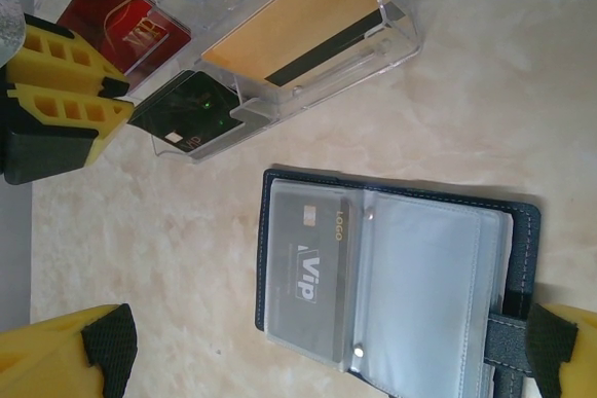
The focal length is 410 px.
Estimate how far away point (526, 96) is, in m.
0.16
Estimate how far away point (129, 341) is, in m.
0.09
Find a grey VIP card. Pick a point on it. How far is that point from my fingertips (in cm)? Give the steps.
Where the fingertips would meet: at (331, 324), depth ≈ 9.3 cm
Grey VIP card: at (309, 218), depth ≈ 22.3 cm
Forward = object depth - fingertip depth = 22.3 - 9.3 = 13.0 cm
Right of the fingertips ≈ -1.1 cm
Down from the fingertips ≈ -1.0 cm
Straight-line distance = sqrt(forward^2 + right^2 + down^2) = sqrt(13.0^2 + (-1.1)^2 + (-1.0)^2) = 13.1 cm
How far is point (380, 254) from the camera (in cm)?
19.5
